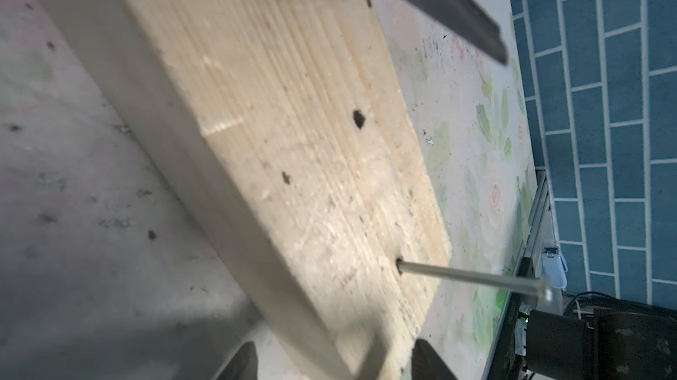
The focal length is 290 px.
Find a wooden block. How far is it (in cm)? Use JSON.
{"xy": [206, 3], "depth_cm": 6.4}
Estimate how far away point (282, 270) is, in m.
0.076
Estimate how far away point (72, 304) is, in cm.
7.3
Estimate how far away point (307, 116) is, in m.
0.082
